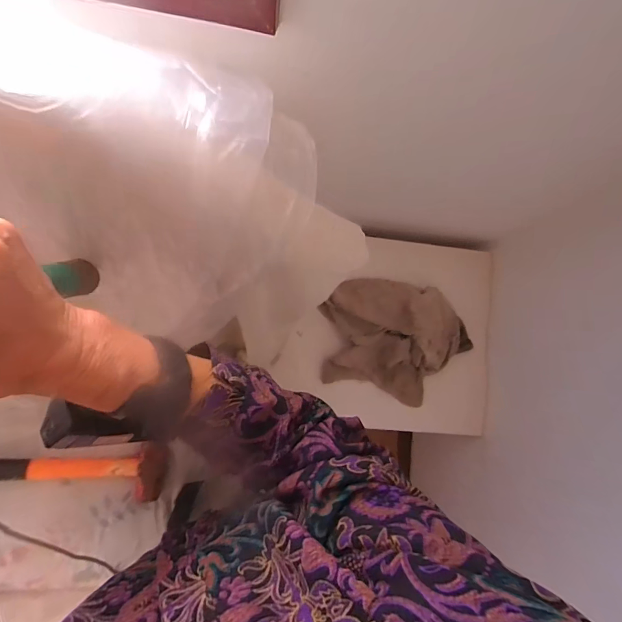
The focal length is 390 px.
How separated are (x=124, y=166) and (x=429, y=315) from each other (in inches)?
24.01

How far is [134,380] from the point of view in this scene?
8.57 inches

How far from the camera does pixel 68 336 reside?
0.647 feet

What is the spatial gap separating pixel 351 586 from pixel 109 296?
11.84 inches

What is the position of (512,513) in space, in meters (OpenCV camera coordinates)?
(0.413, 0.414, 0.789)

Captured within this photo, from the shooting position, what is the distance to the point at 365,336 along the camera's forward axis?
0.745 meters

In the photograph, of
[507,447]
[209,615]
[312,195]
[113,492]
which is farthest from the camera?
[507,447]

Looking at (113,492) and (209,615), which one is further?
(113,492)

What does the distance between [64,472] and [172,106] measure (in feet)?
1.774

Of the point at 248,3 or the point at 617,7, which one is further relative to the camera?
the point at 617,7

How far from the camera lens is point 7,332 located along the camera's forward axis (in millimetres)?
164

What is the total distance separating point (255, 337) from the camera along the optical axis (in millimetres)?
506

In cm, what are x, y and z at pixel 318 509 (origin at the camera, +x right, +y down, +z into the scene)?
(0.5, 12.7, 24.7)

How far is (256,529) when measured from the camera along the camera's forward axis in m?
0.268

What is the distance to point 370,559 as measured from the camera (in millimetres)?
213

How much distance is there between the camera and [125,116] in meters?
0.232

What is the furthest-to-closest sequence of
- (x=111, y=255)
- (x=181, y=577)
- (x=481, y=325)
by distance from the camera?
1. (x=481, y=325)
2. (x=111, y=255)
3. (x=181, y=577)

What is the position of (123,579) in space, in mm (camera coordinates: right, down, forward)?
(-134, 192, 276)

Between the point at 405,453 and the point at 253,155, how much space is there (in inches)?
42.91

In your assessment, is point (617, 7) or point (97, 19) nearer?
point (97, 19)

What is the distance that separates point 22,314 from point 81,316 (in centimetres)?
4.3

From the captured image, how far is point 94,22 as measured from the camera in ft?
0.811

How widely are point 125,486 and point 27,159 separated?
0.512 metres
